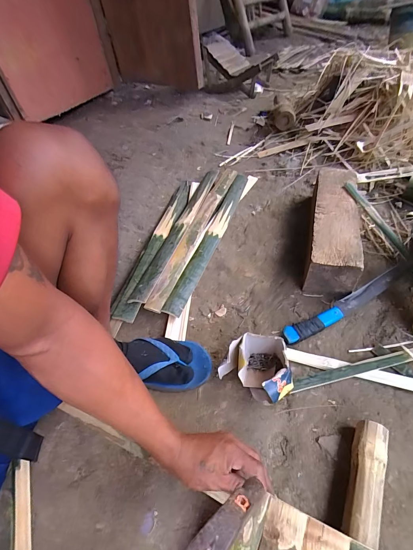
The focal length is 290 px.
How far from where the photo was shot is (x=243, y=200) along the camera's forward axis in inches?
38.08

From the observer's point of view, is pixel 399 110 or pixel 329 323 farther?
pixel 399 110

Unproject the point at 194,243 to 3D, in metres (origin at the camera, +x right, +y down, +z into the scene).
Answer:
(-0.031, -0.084, 0.778)

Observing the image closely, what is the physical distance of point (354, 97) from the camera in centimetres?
123.5

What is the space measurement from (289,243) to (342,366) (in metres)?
0.360

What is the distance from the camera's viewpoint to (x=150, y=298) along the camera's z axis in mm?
661

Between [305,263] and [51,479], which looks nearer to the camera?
[51,479]

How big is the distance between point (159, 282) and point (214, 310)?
0.478ft

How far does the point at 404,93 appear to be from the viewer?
3.379 feet

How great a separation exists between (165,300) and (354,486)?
459 mm

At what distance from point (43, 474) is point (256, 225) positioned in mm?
752

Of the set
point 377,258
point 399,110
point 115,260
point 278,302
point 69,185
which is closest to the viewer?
point 69,185

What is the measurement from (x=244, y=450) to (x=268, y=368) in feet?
0.606

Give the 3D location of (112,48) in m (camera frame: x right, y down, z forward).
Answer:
(-0.662, -1.604, 2.042)

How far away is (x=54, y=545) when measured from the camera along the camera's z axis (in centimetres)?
42.5

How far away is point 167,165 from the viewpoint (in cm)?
116.7

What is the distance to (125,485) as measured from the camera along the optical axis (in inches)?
18.24

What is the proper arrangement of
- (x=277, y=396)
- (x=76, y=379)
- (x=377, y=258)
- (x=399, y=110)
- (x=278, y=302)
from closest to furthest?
(x=76, y=379)
(x=277, y=396)
(x=278, y=302)
(x=377, y=258)
(x=399, y=110)

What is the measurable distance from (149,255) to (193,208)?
0.699 ft

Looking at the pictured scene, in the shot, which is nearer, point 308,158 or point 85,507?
point 85,507

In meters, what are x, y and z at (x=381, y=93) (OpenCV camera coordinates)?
(0.686, -0.712, 1.133)

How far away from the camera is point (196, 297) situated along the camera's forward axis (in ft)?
2.298

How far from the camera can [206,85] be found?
2118 mm
